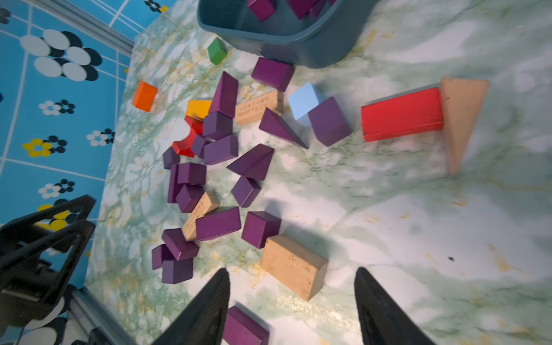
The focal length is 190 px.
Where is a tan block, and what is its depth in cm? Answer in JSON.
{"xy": [294, 266], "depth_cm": 17.5}
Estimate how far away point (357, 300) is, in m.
0.094
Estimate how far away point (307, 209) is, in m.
0.209
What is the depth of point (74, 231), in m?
0.211
